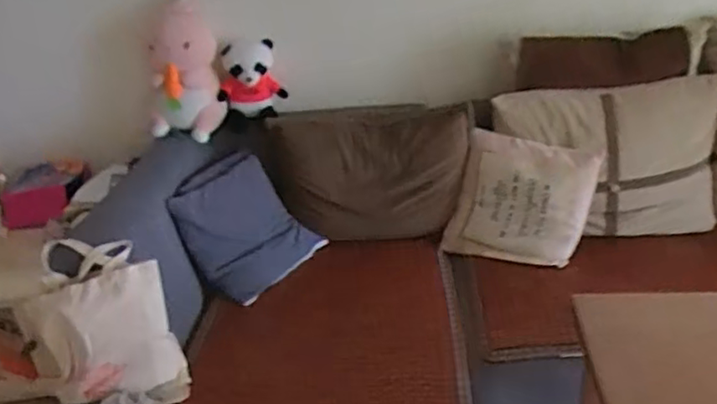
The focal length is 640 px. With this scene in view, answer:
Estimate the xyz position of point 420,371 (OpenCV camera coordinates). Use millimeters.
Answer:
(146, 401, 1506)

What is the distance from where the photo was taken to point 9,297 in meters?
1.880

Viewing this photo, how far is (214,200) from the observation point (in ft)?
6.074

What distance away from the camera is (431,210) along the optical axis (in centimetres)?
191.2

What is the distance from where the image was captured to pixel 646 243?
6.176 ft

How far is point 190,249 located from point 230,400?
0.491 meters

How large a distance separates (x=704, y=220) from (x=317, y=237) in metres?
1.155

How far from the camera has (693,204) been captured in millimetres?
1865

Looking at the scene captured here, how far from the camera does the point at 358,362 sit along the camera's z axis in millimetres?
1572

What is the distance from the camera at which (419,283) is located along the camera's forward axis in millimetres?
1809

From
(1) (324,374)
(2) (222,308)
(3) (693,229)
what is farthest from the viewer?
(3) (693,229)

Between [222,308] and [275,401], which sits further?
[222,308]

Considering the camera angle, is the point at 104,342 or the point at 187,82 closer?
the point at 104,342

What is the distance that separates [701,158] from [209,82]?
1.483m

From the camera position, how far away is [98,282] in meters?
1.394

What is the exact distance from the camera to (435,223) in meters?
1.931

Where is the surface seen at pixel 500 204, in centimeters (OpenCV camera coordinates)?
(41.4, 0.6, 185.7)

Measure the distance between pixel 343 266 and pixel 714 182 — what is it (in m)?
1.098

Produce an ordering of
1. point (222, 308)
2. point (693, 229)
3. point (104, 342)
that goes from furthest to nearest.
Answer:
point (693, 229)
point (222, 308)
point (104, 342)

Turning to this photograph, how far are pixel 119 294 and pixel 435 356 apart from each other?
74.0 centimetres

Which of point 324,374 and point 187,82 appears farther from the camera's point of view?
point 187,82

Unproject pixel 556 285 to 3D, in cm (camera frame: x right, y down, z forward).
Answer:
(56.4, 23.7, 181.4)

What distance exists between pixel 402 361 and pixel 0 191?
148.3cm
